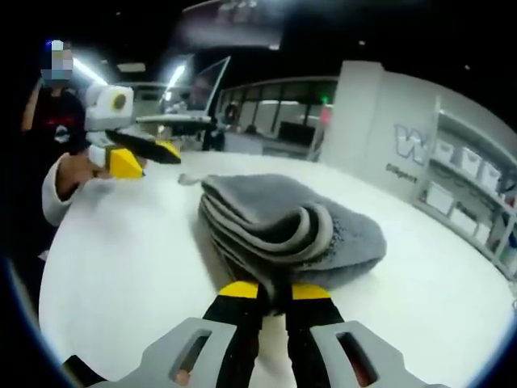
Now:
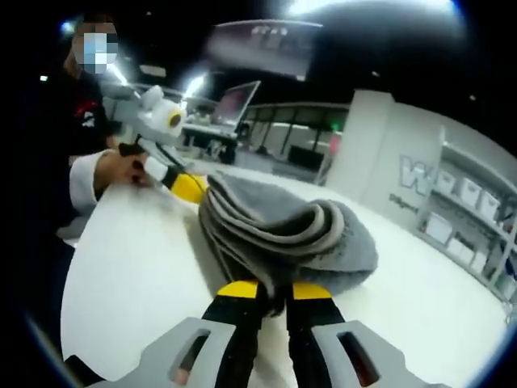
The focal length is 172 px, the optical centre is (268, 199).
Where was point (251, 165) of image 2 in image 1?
[241, 148]
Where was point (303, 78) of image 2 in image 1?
[277, 47]
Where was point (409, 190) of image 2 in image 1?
[407, 159]
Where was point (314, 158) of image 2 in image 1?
[306, 132]
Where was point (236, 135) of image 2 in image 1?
[210, 118]
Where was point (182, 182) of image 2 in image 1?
moved
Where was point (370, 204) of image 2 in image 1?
[367, 175]
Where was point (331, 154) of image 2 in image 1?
[323, 128]
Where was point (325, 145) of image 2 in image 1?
[315, 118]
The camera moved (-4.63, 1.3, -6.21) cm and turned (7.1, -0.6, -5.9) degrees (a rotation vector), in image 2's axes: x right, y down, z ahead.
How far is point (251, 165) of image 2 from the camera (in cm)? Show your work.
Same point in image 1: (241, 148)
Lens distortion: small
Corrected for the turn = (241, 148) rotated by (-7.1, 0.6, 5.9) degrees = (248, 168)
Disparity in x = 248 - 251 = -3 px, too small to triangulate
Estimated depth ≈ 262.9 cm
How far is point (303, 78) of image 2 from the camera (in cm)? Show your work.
Same point in image 1: (277, 47)
Lens distortion: too large to triangulate
Estimated depth ≈ 53.1 cm
